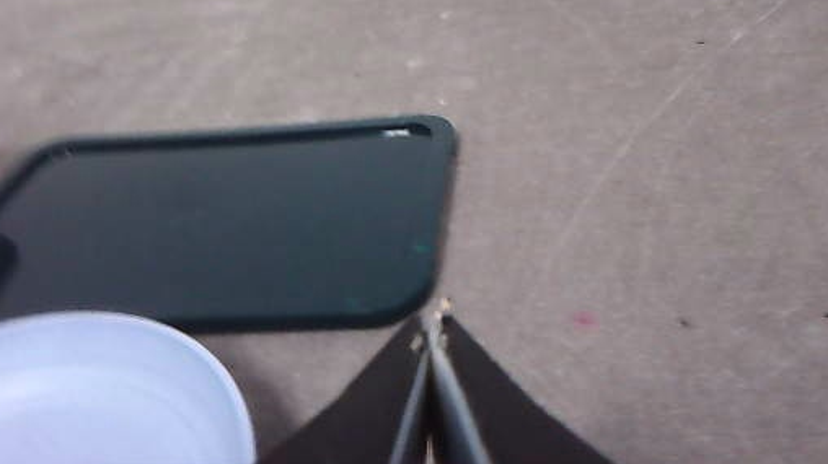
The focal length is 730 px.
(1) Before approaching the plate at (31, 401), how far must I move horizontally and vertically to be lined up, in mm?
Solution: Move 146mm left and 97mm down.
